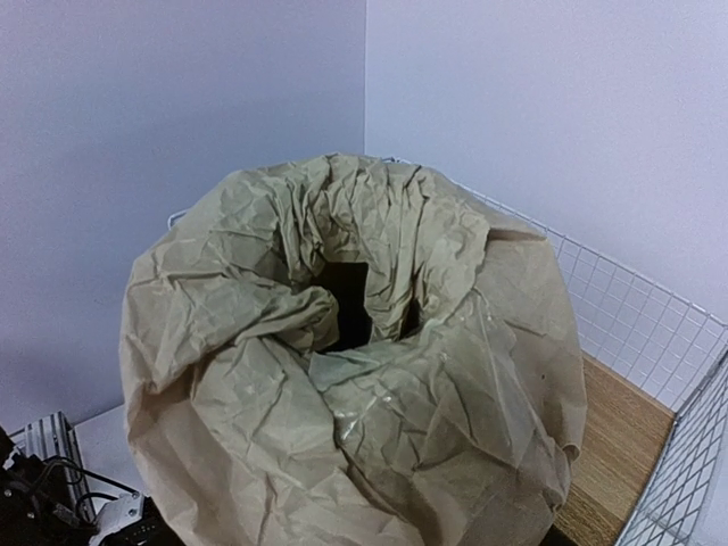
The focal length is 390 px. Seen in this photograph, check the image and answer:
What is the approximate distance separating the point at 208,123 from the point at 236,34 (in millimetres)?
149

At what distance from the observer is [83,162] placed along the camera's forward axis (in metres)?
0.450

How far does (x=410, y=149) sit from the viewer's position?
2.239 feet

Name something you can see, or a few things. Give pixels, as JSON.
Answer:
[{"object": "tan cylindrical roll", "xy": [341, 375]}]

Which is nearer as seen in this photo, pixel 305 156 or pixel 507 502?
pixel 507 502

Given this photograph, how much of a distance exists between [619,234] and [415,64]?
42.1cm

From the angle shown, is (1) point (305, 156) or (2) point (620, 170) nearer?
(2) point (620, 170)

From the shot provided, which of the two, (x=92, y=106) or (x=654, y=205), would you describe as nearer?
(x=654, y=205)

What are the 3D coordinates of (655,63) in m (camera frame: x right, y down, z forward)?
(0.340, -0.239, 0.307)

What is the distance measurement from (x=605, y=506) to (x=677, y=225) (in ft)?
1.244

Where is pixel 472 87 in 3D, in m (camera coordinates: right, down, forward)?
(0.176, -0.282, 0.527)

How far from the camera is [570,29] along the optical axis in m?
0.372

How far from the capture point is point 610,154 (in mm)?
400

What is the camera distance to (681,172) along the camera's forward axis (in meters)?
0.331

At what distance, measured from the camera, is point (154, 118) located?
495 mm

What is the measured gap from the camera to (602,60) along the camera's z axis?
0.359 m

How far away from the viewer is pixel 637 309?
1.413 feet

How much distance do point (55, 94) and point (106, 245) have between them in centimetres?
24.6
